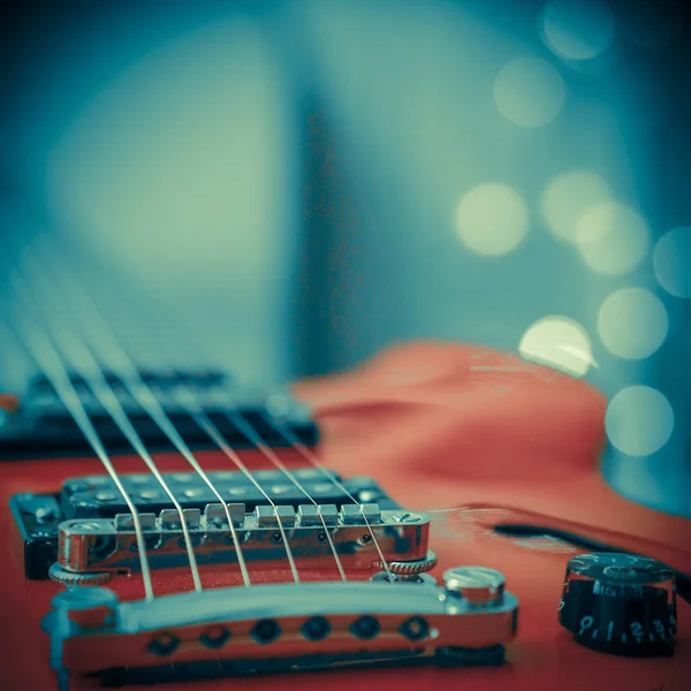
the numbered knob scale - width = 2.6 cm.
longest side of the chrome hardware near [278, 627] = 9.8 cm.
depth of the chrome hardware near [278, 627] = 25.5 cm.
